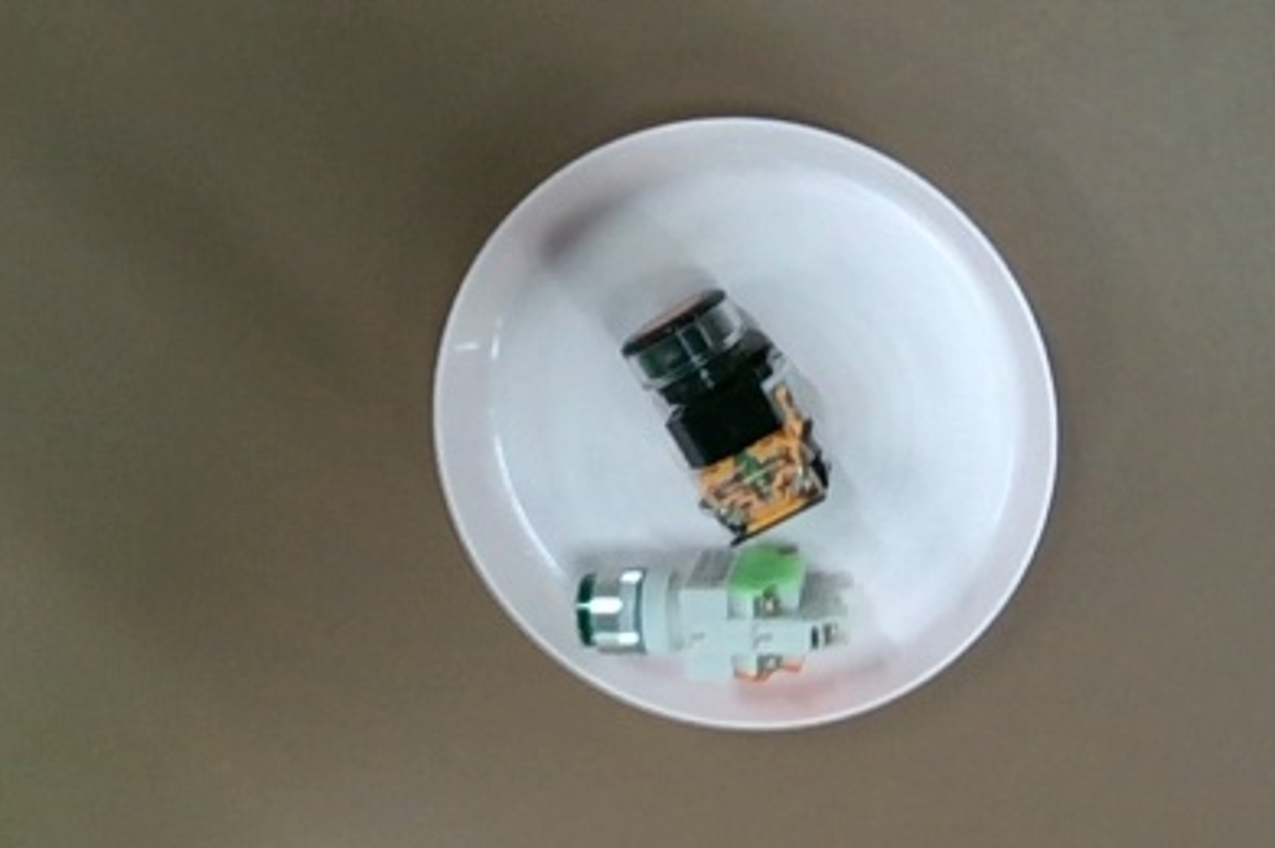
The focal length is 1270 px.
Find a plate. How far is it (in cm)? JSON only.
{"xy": [891, 311], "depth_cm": 36.3}
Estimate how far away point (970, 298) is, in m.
0.36
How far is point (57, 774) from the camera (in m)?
0.46
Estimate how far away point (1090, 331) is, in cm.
36.4
